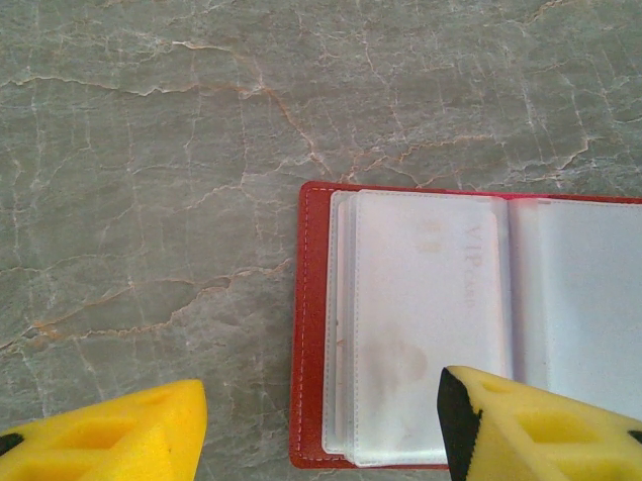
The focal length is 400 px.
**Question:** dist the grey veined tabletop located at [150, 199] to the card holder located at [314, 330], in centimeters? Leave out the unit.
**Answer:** 8.2

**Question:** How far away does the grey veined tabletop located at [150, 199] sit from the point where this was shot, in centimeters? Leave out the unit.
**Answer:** 15.4

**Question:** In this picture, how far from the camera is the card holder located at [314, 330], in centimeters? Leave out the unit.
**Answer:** 14.6

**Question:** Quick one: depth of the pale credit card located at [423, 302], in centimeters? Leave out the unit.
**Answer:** 14.3

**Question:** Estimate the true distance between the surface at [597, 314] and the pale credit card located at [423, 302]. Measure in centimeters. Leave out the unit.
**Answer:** 6.9

